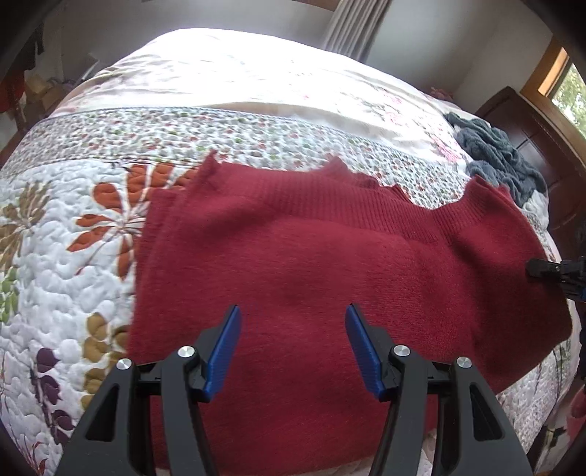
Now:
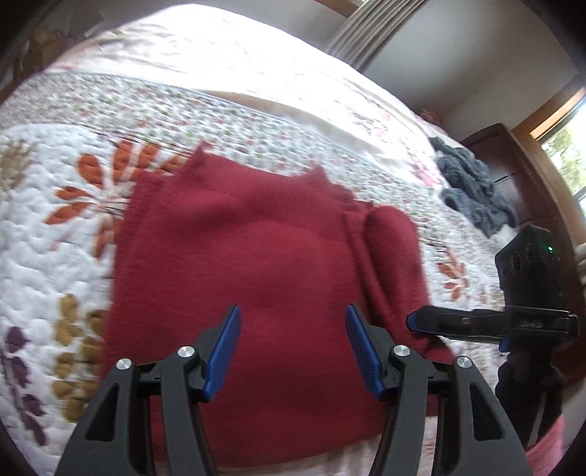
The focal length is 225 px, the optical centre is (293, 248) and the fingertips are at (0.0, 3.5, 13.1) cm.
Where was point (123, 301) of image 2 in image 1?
[144, 313]
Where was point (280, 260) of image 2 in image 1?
[305, 255]
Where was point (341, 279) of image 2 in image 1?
[373, 267]
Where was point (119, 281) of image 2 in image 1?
[140, 295]
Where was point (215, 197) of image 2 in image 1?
[230, 202]
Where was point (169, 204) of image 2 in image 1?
[184, 215]
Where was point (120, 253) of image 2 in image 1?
[140, 268]
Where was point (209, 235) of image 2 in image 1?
[227, 240]
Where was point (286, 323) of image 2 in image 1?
[316, 319]
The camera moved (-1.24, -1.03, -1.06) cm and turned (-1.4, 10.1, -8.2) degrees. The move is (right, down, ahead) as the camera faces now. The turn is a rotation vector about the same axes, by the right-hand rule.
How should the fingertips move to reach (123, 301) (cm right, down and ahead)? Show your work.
In image 1: (144, 313)
Lens distortion: too large to triangulate
Depth by eye ≈ 11.8 cm
Right of the camera ≈ -11.5 cm
Down from the camera ≈ 3.6 cm
Offset = (right, down, depth) - fingertips = (-11.5, 3.6, 11.8) - (0.0, 3.5, 13.1) = (-11.5, 0.1, -1.3) cm
Is that point where the fingertips would close? no
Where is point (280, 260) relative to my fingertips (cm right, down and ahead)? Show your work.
In image 1: (305, 255)
Lens distortion: small
Without the rotation = (305, 255) rotated by (1.4, -10.1, 8.2) degrees = (265, 248)
Parallax in x = 265 - 280 = -15 px
Pixels from centre = 265 - 293 = -28 px
Depth = (focal length × move right - pixels from centre × move ahead) / parallax = (225 × (-1.24) - (-28) × (-1.06)) / (-15) = (-279 - 29.68) / (-15) = -308.68 / (-15) = 20.6 cm
Right of the camera = (x - centre x) × depth / focal length = (280 - 293) × 20.6 / 225 = -1.2 cm
Down from the camera = (y - centre y) × depth / focal length = (260 - 248) × 20.6 / 225 = 1.1 cm
Offset = (right, down, depth) - fingertips = (-1.2, 1.1, 20.6) - (0.0, 3.5, 13.1) = (-1.2, -2.4, 7.5) cm
Is that point where the fingertips would close? no
